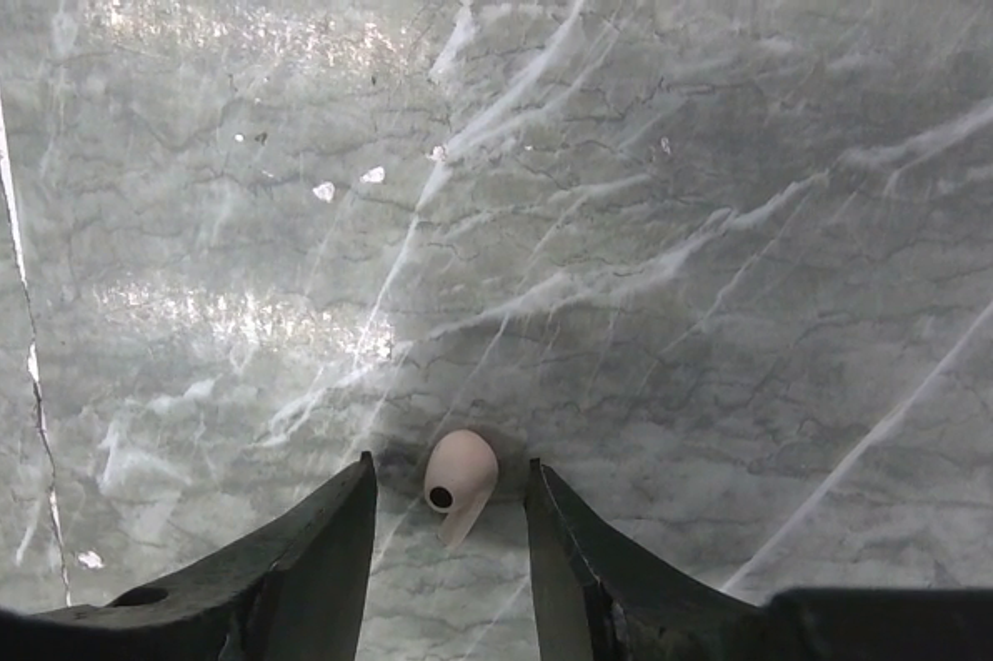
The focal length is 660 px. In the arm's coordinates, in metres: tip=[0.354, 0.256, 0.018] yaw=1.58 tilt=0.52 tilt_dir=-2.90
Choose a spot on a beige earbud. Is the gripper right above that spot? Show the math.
Beige earbud: at (462, 470)
Spot straight below the gripper: (448, 477)
Error right in the image: about 0.004 m
Error up in the image: about 0.006 m
Image right, in the arm's axes = (cos(yaw), sin(yaw)) = (cos(1.58), sin(1.58)) = (-0.009, 1.000)
Image up, in the arm's axes = (-sin(yaw), cos(yaw)) = (-1.000, -0.009)
Move = error right * image right + error up * image up = 0.004 * (-0.009, 1.000) + 0.006 * (-1.000, -0.009) = (-0.006, 0.004) m
New position = tip + move = (0.354, 0.256) + (-0.006, 0.004) = (0.348, 0.260) m
Distance to move = sqrt((-0.006)^2 + 0.004^2) = 0.007 m
Lined up (within 0.02 m)? 0.007 < 0.02, so yes
